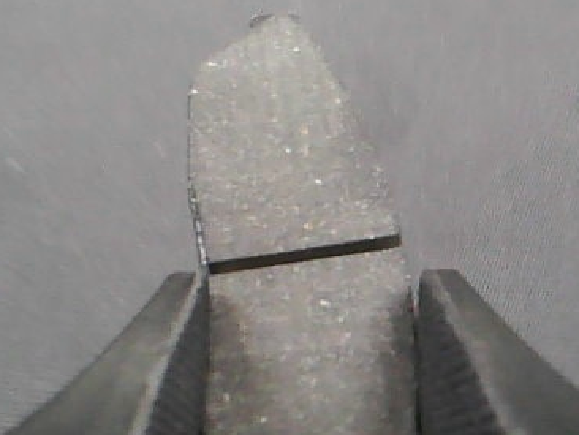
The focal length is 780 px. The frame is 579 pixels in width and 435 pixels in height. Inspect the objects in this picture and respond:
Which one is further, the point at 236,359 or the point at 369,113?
the point at 369,113

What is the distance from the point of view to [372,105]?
14.37 inches

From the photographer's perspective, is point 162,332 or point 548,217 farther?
point 548,217

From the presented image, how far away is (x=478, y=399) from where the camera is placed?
0.294ft

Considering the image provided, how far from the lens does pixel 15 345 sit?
13.47 inches

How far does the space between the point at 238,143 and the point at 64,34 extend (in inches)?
12.12

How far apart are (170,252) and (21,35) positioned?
0.16m

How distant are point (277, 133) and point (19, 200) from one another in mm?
266

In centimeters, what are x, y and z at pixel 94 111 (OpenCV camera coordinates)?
(-9.6, -5.3, 38.7)

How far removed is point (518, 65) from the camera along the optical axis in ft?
1.19

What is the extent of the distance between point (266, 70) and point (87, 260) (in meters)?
0.23

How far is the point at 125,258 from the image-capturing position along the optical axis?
351 millimetres

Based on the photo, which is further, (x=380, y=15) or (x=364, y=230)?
(x=380, y=15)

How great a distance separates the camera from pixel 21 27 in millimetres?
416

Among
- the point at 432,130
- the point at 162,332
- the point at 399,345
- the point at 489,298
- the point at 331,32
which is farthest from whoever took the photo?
the point at 331,32

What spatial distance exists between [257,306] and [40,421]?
4.8cm

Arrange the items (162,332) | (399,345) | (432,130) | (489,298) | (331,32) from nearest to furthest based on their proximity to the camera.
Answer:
(162,332) < (399,345) < (489,298) < (432,130) < (331,32)

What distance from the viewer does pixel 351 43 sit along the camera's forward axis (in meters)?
0.38

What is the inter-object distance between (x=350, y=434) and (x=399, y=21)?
29.7 centimetres

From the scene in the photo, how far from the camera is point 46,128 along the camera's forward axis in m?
0.39

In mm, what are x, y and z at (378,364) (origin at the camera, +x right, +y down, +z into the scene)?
(14, 22, 123)

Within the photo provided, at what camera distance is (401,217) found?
0.34m

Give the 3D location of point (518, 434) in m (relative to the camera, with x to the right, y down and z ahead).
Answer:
(0.022, 0.021, 0.078)
